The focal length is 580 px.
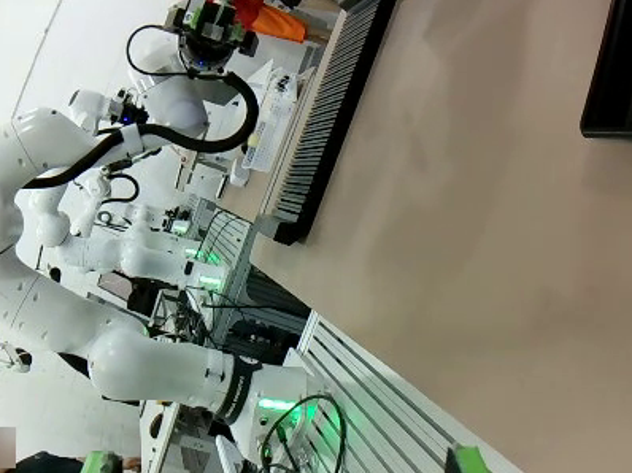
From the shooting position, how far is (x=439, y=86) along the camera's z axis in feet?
2.06

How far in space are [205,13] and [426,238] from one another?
49.0cm

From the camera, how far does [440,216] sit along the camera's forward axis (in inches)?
20.99

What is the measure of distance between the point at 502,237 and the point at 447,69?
0.897 ft

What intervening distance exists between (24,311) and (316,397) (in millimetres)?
517

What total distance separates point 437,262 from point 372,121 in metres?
0.34

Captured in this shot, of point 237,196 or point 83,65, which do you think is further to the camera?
point 83,65

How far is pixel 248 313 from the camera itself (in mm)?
2089

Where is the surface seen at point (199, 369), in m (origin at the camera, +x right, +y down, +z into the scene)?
(-0.201, 0.228, 0.956)

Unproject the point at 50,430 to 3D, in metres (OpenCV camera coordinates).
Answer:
(-2.150, 1.552, 4.092)

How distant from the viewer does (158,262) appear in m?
2.14

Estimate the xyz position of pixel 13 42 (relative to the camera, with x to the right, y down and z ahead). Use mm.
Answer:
(-2571, -1765, 4307)

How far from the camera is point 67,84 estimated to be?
14.904ft

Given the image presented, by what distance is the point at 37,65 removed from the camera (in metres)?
4.42

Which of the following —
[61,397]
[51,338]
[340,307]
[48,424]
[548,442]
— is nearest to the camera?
[548,442]

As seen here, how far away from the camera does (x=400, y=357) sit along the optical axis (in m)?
0.51

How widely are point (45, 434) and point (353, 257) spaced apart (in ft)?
13.94

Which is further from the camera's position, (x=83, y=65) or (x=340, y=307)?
(x=83, y=65)

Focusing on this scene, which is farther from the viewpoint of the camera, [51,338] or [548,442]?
[51,338]

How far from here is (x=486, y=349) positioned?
15.77 inches

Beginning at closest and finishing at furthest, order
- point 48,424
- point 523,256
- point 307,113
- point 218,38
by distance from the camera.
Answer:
point 523,256, point 218,38, point 307,113, point 48,424

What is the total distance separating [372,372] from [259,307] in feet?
4.23

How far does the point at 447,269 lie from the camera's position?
19.40 inches
